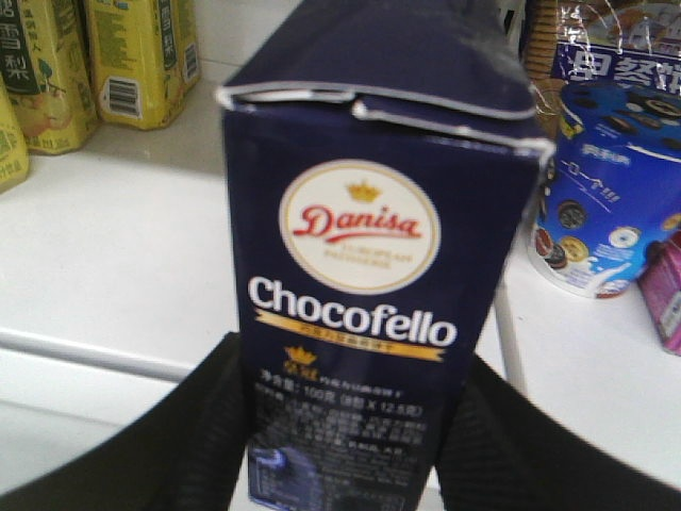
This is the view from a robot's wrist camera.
What's the camera depth reading for pixel (x=521, y=247)? Tell me briefly.
Answer:
Depth: 0.365 meters.
Compared to pixel (x=374, y=187), how much farther from the lens is pixel (x=118, y=389)? Tell me briefly.
Answer:
Something like 0.178 meters.
Is pixel (x=52, y=327) further away from the camera than pixel (x=557, y=32)? True or false?
Answer:
False.
Please tell me the depth of pixel (x=199, y=404) as seen from the camera. Tell me briefly.
Answer:
Estimated at 0.084 meters.
Estimate depth: pixel (x=411, y=389). Tell me briefly.
Answer:
It's about 0.088 meters away.
Straight-line distance, pixel (x=199, y=404) to pixel (x=521, y=247)? Tell me briefly.
Answer:
Straight line: 0.319 meters.
